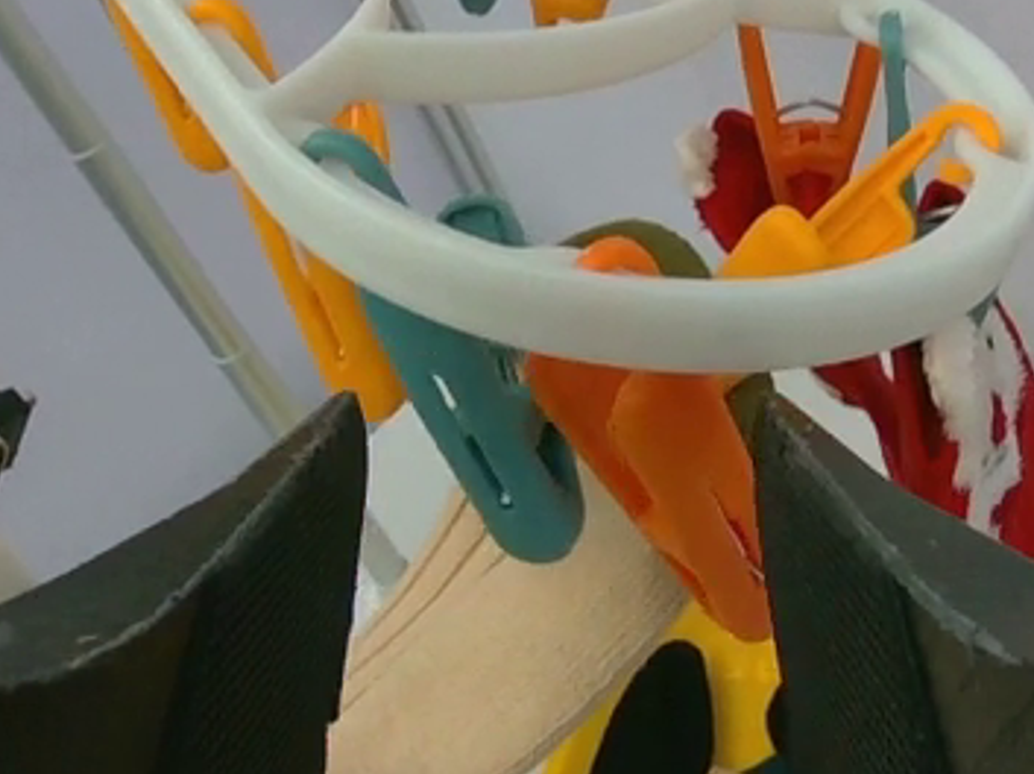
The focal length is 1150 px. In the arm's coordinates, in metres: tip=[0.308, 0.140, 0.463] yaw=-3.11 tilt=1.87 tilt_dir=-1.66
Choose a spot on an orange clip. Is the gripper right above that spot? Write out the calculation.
Orange clip: at (657, 435)
Where the gripper would land: (557, 420)
Error right in the picture ≈ 0.009 m
Error up in the picture ≈ 0.008 m
Picture right, in the arm's axes = (cos(yaw), sin(yaw)) = (cos(-3.11), sin(-3.11)) = (-1.000, -0.032)
Picture up, in the arm's axes = (-sin(yaw), cos(yaw)) = (0.032, -1.000)
Move = error right · picture right + error up · picture up = 0.009 · (-1.000, -0.032) + 0.008 · (0.032, -1.000) = (-0.009, -0.008) m
Target = tip + move = (0.308, 0.140) + (-0.009, -0.008) = (0.299, 0.132) m
Distance to move = √((-0.009)² + (-0.008)²) = 0.012 m
Lined up (within 0.02 m)? 0.012 < 0.02, so yes
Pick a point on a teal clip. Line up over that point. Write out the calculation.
Teal clip: at (514, 464)
Where the gripper would land: (557, 420)
Error right in the picture ≈ -0.014 m
Error up in the picture ≈ 0.014 m (as if seen from straight overhead; perspective puts the point's pixel below the landing spot)
Picture right, in the arm's axes = (cos(yaw), sin(yaw)) = (cos(-3.11), sin(-3.11)) = (-1.000, -0.032)
Picture up, in the arm's axes = (-sin(yaw), cos(yaw)) = (0.032, -1.000)
Move = error right · picture right + error up · picture up = -0.014 · (-1.000, -0.032) + 0.014 · (0.032, -1.000) = (0.014, -0.014) m
Target = tip + move = (0.308, 0.140) + (0.014, -0.014) = (0.322, 0.126) m
Distance to move = √(0.014² + (-0.014)²) = 0.01980 m
Lined up already (within 0.02 m)? 0.01980 < 0.02, so yes
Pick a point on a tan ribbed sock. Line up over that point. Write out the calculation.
Tan ribbed sock: at (490, 652)
Where the gripper would land: (557, 420)
Error right in the picture ≈ -0.039 m
Error up in the picture ≈ 0.027 m (as if seen from straight overhead; perspective puts the point's pixel below the landing spot)
Picture right, in the arm's axes = (cos(yaw), sin(yaw)) = (cos(-3.11), sin(-3.11)) = (-1.000, -0.032)
Picture up, in the arm's axes = (-sin(yaw), cos(yaw)) = (0.032, -1.000)
Move = error right · picture right + error up · picture up = -0.039 · (-1.000, -0.032) + 0.027 · (0.032, -1.000) = (0.040, -0.026) m
Target = tip + move = (0.308, 0.140) + (0.040, -0.026) = (0.348, 0.114) m
Distance to move = √(0.040² + (-0.026)²) = 0.048 m
Lined up already (within 0.02 m)? 0.048 ≥ 0.02, so no
